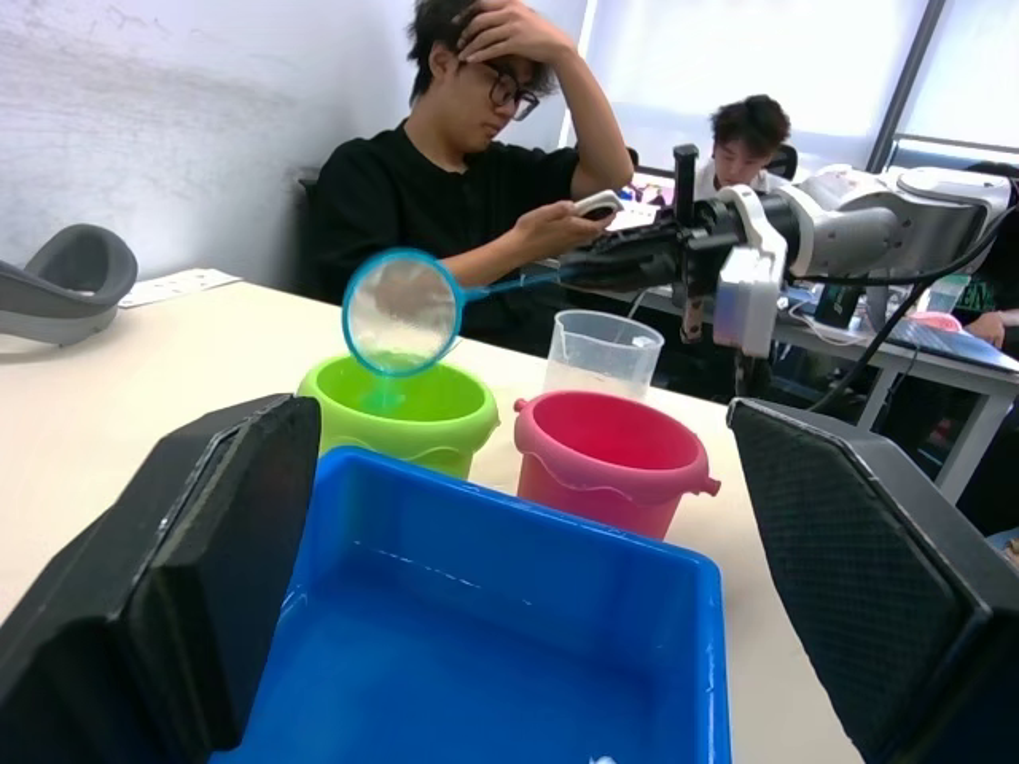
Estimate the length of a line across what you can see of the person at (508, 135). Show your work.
True span ≈ 42.9 cm
Endpoints: (330, 156), (616, 124)
Apparent span = √((616 − 330)² + (156 − 124)²) = 288 px
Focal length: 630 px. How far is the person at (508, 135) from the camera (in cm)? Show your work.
Depth = focal length × true span / apparent span = 630 × 42.9 / 288 = 93.8 cm
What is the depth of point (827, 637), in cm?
6.9
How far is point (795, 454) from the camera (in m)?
0.08
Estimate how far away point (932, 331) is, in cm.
129.7
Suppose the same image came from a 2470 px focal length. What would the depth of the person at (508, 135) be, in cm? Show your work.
Depth = focal length × true span / apparent span = 2470 × 42.9 / 288 = 367.9 cm
